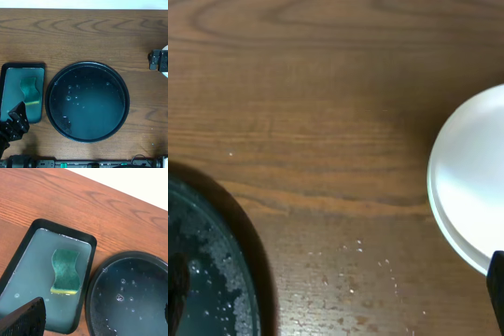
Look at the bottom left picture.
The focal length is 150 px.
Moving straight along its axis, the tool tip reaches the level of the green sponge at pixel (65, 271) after 26 cm.
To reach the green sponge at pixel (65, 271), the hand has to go left.
